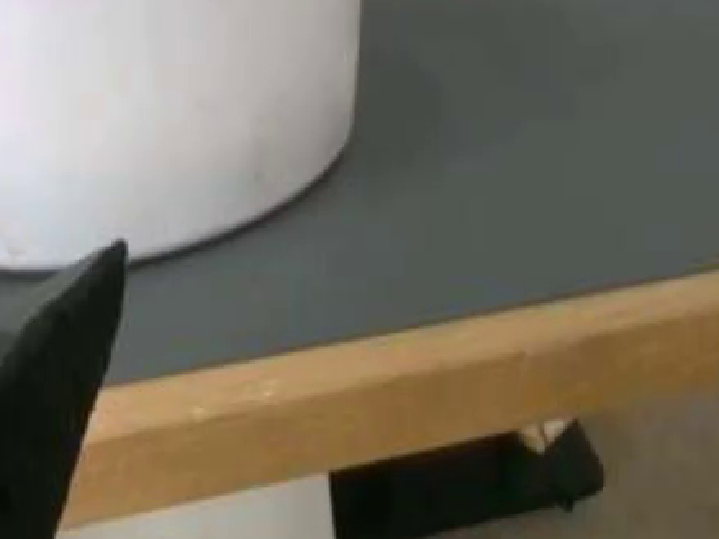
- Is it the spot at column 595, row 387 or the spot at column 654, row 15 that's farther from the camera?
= spot at column 654, row 15
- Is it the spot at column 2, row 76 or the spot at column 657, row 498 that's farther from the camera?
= spot at column 657, row 498
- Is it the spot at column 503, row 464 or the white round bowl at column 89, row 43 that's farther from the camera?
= spot at column 503, row 464
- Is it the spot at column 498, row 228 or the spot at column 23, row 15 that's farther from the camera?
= spot at column 498, row 228
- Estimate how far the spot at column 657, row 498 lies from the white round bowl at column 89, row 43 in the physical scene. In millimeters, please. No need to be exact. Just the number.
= 1305
